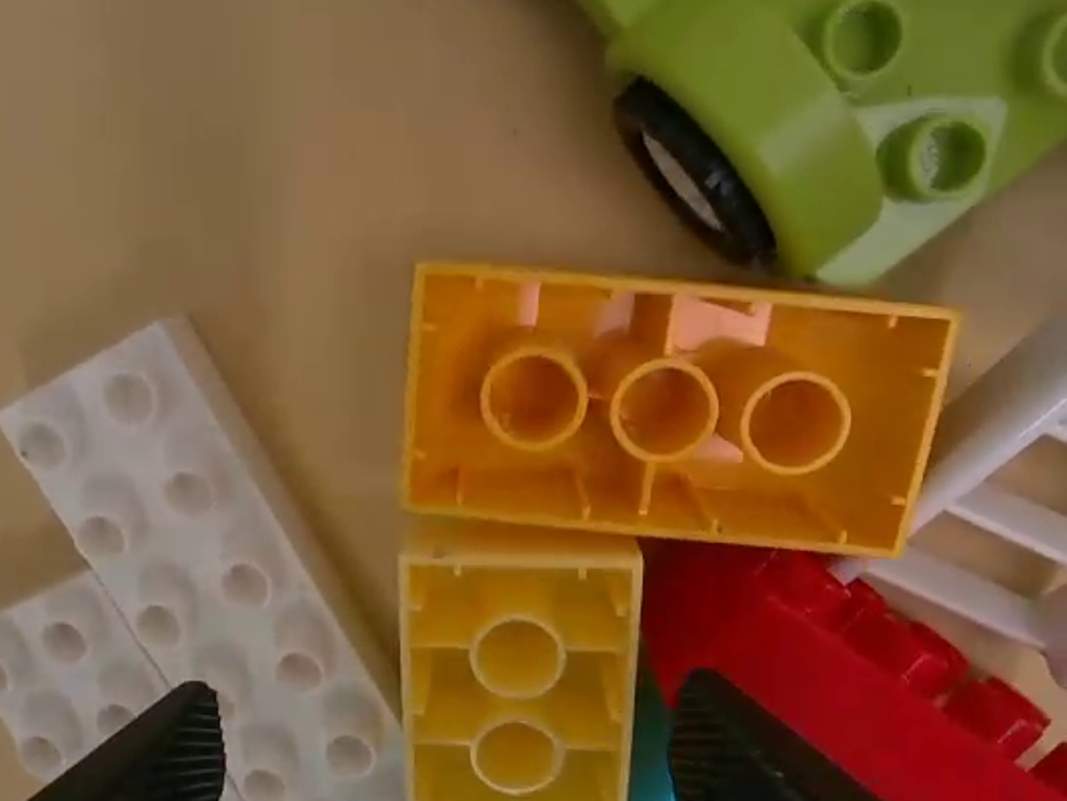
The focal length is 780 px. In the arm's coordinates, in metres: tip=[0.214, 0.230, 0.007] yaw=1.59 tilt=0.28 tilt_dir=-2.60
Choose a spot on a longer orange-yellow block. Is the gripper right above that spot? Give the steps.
Longer orange-yellow block: pixel (667, 405)
Spot straight below the gripper: (462, 661)
Gap right in the picture ≈ 0.026 m
Gap up in the picture ≈ 0.037 m
Picture right, in the arm's axes = (cos(yaw), sin(yaw)) = (cos(1.59), sin(1.59)) = (-0.019, 1.000)
Picture up, in the arm's axes = (-sin(yaw), cos(yaw)) = (-1.000, -0.019)
Move = gap right * picture right + gap up * picture up = 0.026 * (-0.019, 1.000) + 0.037 * (-1.000, -0.019) = (-0.037, 0.025) m
Target = tip + move = (0.214, 0.230) + (-0.037, 0.025) = (0.177, 0.255) m
Length of the move = sqrt((-0.037)^2 + 0.025^2) = 0.045 m
Lined up (within 0.02 m)? 0.045 >= 0.02, so no
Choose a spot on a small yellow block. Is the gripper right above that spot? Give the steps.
Small yellow block: pixel (515, 695)
Spot straight below the gripper: (462, 661)
Gap right in the picture ≈ 0.007 m
Gap up in the picture ≈ -0.005 m
Picture right, in the arm's axes = (cos(yaw), sin(yaw)) = (cos(1.59), sin(1.59)) = (-0.019, 1.000)
Picture up, in the arm's axes = (-sin(yaw), cos(yaw)) = (-1.000, -0.019)
Move = gap right * picture right + gap up * picture up = 0.007 * (-0.019, 1.000) + (-0.005) * (-1.000, -0.019) = (0.005, 0.007) m
Target = tip + move = (0.214, 0.230) + (0.005, 0.007) = (0.219, 0.237) m
Length of the move = sqrt(0.005^2 + 0.007^2) = 0.009 m
Lined up (within 0.02 m)? 0.009 < 0.02, so yes
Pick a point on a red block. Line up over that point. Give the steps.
Red block: pixel (807, 671)
Spot straight below the gripper: (462, 661)
Gap right in the picture ≈ 0.045 m
Gap up in the picture ≈ 0.002 m
Picture right, in the arm's axes = (cos(yaw), sin(yaw)) = (cos(1.59), sin(1.59)) = (-0.019, 1.000)
Picture up, in the arm's axes = (-sin(yaw), cos(yaw)) = (-1.000, -0.019)
Move = gap right * picture right + gap up * picture up = 0.045 * (-0.019, 1.000) + 0.002 * (-1.000, -0.019) = (-0.003, 0.045) m
Target = tip + move = (0.214, 0.230) + (-0.003, 0.045) = (0.211, 0.275) m
Length of the move = sqrt((-0.003)^2 + 0.045^2) = 0.045 m
Lined up already (within 0.02 m)? 0.045 >= 0.02, so no
